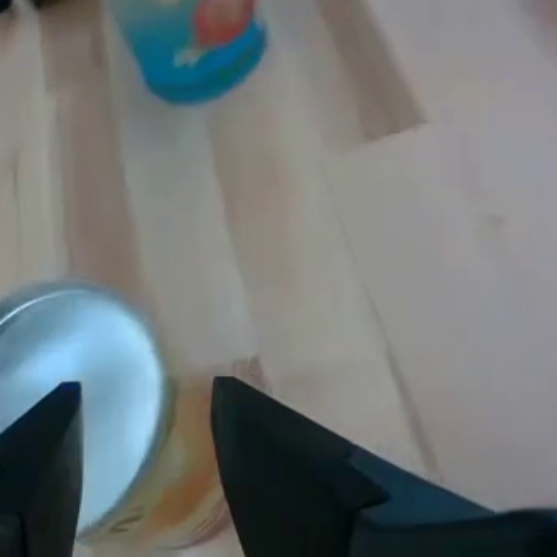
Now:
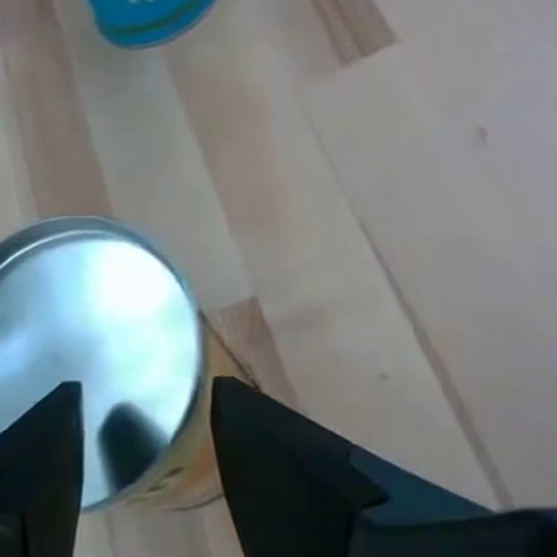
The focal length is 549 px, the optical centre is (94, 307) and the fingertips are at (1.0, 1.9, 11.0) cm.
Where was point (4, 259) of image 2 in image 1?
[13, 308]
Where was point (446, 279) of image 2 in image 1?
[444, 363]
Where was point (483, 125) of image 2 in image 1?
[498, 214]
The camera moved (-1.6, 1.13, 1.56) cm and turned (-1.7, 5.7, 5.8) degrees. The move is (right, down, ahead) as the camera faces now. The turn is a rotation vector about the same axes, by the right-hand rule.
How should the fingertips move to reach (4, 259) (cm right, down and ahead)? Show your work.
Match in image 1: (13, 308)
Lens distortion: small
Corrected for the turn = (13, 308) rotated by (1.7, -5.7, -5.8) degrees = (-44, 303)
Shift in x = -44 − 4 = -48 px
Pixels from centre = -44 − 94 = -138 px
Depth = (focal length × move right − pixels from centre × move ahead) / shift = (549 × (-1.6) − (-138) × 1.56) / (-48) = (-878.4 − (-215.28)) / (-48) = -663.12 / (-48) = 13.8 cm
Right of the camera = (x − centre x) × depth / focal length = (4 − 94) × 13.8 / 549 = -2.3 cm
Down from the camera = (y − centre y) × depth / focal length = (259 − 307) × 13.8 / 549 = -1.2 cm
From the fingertips = (right, down, depth) − fingertips = (-2.3, -1.2, 13.8) − (1.0, 1.9, 11.0) = (-3.3, -3.1, 2.8) cm
Would the fingertips close on that exact spot? no
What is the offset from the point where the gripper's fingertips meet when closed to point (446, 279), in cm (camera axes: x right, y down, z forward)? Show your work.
Match in image 1: (444, 363)
Lens distortion: small
Corrected for the turn = (444, 363) rotated by (1.7, -5.7, -5.8) degrees = (374, 313)
Shift in x = 374 − 446 = -72 px
Pixels from centre = 374 − 94 = 280 px
Depth = (focal length × move right − pixels from centre × move ahead) / shift = (549 × (-1.6) − 280 × 1.56) / (-72) = (-878.4 − 436.8) / (-72) = -1315.2 / (-72) = 18.3 cm
Right of the camera ≈ 11.9 cm
Down from the camera ≈ -0.9 cm
From the fingertips = (right, down, depth) − fingertips = (11.9, -0.9, 18.3) − (1.0, 1.9, 11.0) = (10.9, -2.8, 7.3) cm
Would the fingertips close on that exact spot? no
